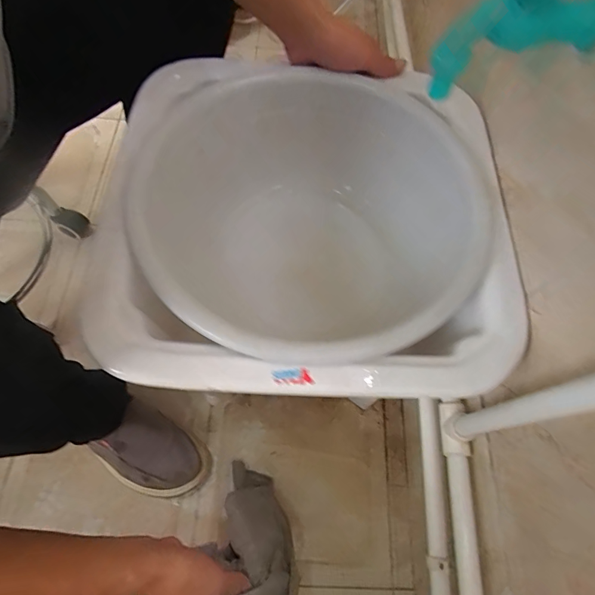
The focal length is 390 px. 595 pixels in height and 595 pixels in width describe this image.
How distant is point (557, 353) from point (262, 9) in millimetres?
432

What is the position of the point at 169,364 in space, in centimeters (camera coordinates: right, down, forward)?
(-10.2, 5.4, 31.1)

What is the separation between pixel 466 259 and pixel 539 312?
11.1cm

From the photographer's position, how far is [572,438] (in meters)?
0.29

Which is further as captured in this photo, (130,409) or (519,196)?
(130,409)

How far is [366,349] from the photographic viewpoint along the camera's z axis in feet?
1.04

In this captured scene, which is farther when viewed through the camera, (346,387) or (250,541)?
(250,541)

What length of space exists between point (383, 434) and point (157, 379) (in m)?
0.47

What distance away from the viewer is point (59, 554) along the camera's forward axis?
34.2cm

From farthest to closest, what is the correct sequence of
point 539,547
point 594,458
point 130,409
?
point 130,409
point 539,547
point 594,458

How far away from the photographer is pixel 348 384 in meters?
0.31

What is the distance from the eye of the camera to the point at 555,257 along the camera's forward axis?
0.33 meters

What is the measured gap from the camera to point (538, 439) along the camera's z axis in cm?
32.3

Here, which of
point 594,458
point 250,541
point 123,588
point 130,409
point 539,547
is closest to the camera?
point 594,458

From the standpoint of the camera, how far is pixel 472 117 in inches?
17.48

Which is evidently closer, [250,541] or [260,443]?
[250,541]

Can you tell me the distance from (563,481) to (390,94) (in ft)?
1.34

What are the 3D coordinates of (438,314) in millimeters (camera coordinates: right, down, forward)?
(139, 17, 379)

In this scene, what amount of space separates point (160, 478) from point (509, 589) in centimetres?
46.2

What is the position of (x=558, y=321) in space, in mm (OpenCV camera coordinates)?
(214, 20, 315)

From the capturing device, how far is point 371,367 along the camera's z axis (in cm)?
31.4

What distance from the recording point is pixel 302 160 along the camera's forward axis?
1.669ft

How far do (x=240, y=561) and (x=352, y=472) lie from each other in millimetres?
238
